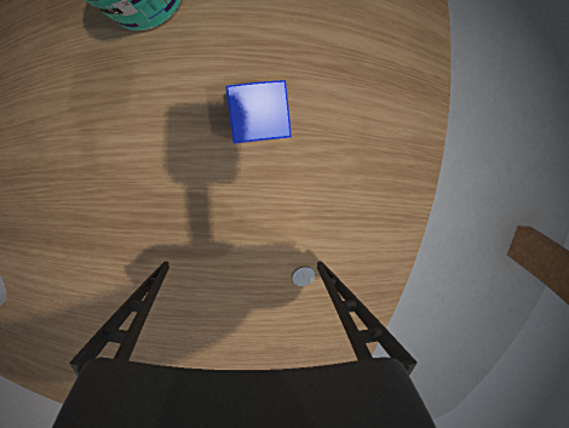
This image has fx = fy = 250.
distance from the coin @ (303, 275) to the cube @ (258, 110) is roughly 14 cm
Given the coin @ (303, 275) and the cube @ (258, 110), the farther one from the lens is the coin.
Out of the point at (293, 192) and the point at (527, 255), the one further from the camera is the point at (527, 255).
From the point at (293, 192) to the point at (164, 222) it is 10 cm.
Between the point at (305, 284) and the point at (164, 222), the one more in the foreground is the point at (164, 222).
As for the point at (373, 251) and the point at (61, 155), the farther away is the point at (373, 251).
Looking through the camera, the point at (303, 229) is about 20 cm away.
The distance of the point at (61, 155) from the point at (305, 284) is about 24 cm.
